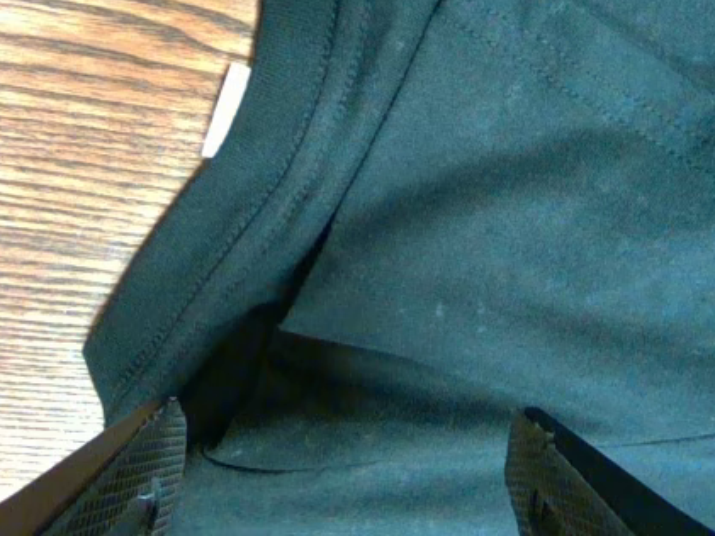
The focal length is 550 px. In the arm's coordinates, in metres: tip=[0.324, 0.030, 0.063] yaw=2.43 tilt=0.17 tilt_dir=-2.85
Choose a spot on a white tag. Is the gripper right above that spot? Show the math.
White tag: at (233, 87)
Going straight down, the gripper lands at: (324, 269)
Gap right in the image ≈ -0.024 m
Gap up in the image ≈ 0.053 m
Image right, in the arm's axes = (cos(yaw), sin(yaw)) = (cos(2.43), sin(2.43)) = (-0.757, 0.653)
Image up, in the arm's axes = (-sin(yaw), cos(yaw)) = (-0.653, -0.757)
Move = gap right × image right + gap up × image up = -0.024 × (-0.757, 0.653) + 0.053 × (-0.653, -0.757) = (-0.016, -0.056) m
Target = tip + move = (0.324, 0.030) + (-0.016, -0.056) = (0.308, -0.026) m
Length of the move = √((-0.016)² + (-0.056)²) = 0.058 m
Lined up (within 0.02 m)? 0.058 ≥ 0.02, so no
